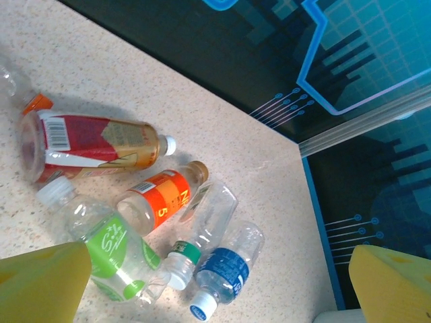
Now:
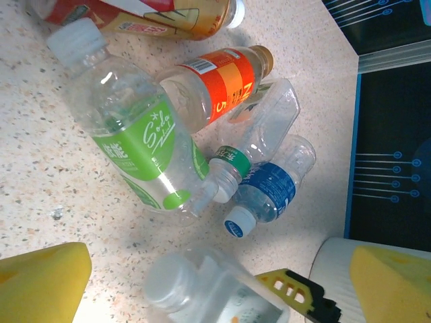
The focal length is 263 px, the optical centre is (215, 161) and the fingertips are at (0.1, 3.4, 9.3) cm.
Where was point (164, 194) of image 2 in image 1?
[123, 286]
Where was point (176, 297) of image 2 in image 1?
out of view
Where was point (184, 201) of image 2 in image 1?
[140, 289]
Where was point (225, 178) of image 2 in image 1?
[178, 267]
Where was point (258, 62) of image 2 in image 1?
[192, 174]
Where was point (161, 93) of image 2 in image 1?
[114, 212]
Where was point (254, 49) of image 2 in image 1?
[190, 165]
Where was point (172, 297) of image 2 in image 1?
out of view
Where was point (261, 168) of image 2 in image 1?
[214, 254]
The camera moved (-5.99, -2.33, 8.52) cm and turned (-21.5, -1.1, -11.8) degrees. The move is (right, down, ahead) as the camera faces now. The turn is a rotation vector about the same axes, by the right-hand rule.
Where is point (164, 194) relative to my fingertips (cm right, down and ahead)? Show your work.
Match in image 1: (123, 286)
Lens distortion: small
Corrected for the turn = (123, 286) rotated by (21.5, 1.1, 11.8) degrees = (124, 161)
Parallax in x = 124 − 164 = -40 px
Pixels from centre = 124 − 215 = -91 px
Depth = (focal length × move right − pixels from centre × move ahead) ÷ parallax = (263 × (-5.99) − (-91) × 8.52) ÷ (-40) = (-1575.37 − (-775.32)) ÷ (-40) = -800.05 ÷ (-40) = 20.0 cm
Right of the camera = (x − centre x) × depth ÷ focal length = (164 − 215) × 20.0 ÷ 263 = -3.9 cm
Down from the camera = (y − centre y) × depth ÷ focal length = (194 − 161) × 20.0 ÷ 263 = 2.5 cm
Offset = (right, down, depth) − fingertips = (-3.9, 2.5, 20.0) − (0.1, 3.4, 9.3) = (-4.0, -0.9, 10.7) cm
Between the fingers? no
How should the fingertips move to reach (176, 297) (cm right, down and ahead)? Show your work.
Match in image 1: out of view, so can't triangulate
Estimated depth ≈ 18.7 cm
Right of the camera = (x − centre x) × depth ÷ focal length = (176 − 215) × 18.7 ÷ 263 = -2.8 cm
Down from the camera = (y − centre y) × depth ÷ focal length = (297 − 161) × 18.7 ÷ 263 = 9.7 cm
Offset = (right, down, depth) − fingertips = (-2.8, 9.7, 18.7) − (0.1, 3.4, 9.3) = (-2.9, 6.3, 9.4) cm
Between the fingers? no
